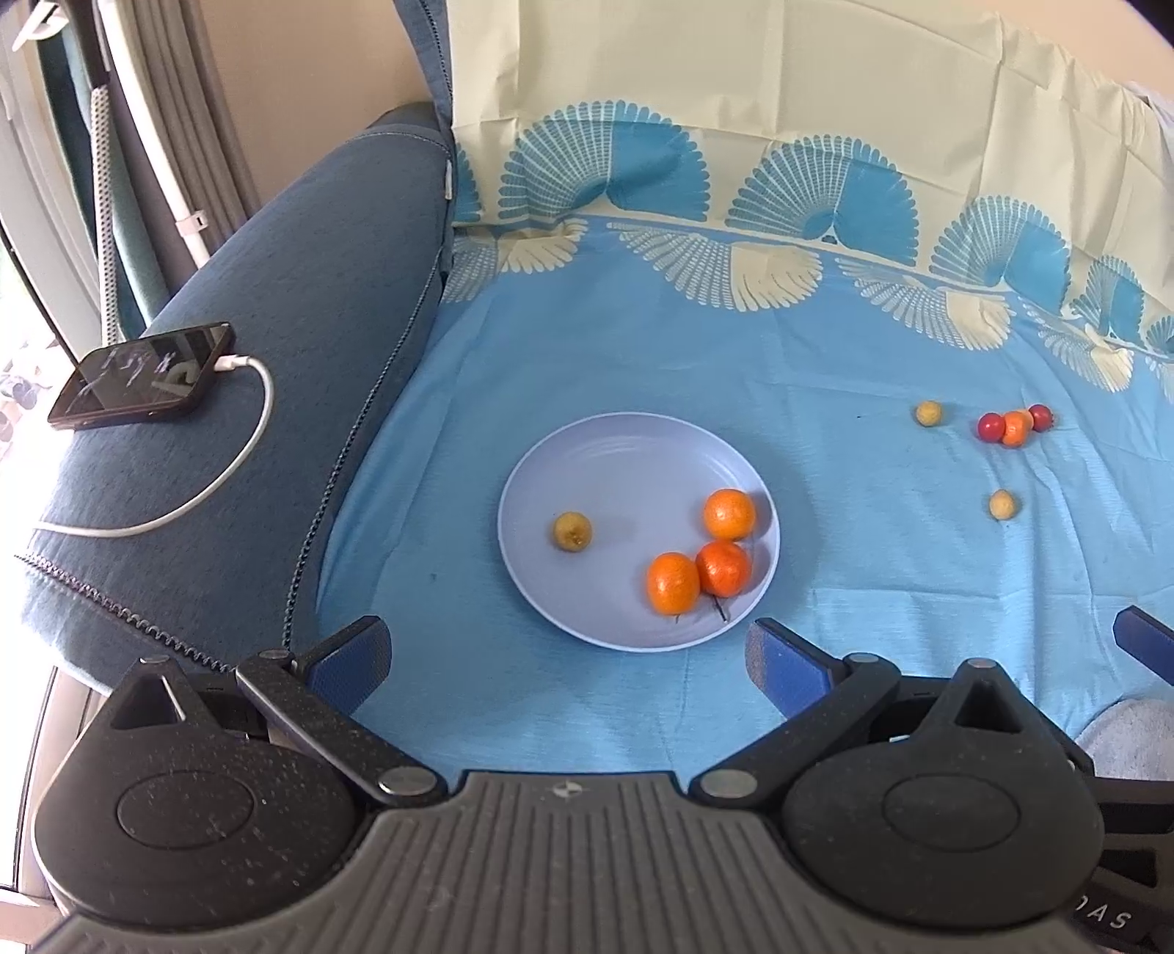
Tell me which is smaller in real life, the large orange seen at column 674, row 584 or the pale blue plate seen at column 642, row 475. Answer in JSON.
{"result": "large orange"}

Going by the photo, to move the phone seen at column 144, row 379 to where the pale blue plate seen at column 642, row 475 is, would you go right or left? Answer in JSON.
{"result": "right"}

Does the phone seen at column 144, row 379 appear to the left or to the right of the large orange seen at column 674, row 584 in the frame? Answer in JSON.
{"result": "left"}

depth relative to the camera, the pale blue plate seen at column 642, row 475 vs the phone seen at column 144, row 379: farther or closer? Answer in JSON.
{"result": "farther"}

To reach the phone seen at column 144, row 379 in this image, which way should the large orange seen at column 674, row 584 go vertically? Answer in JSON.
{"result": "up"}

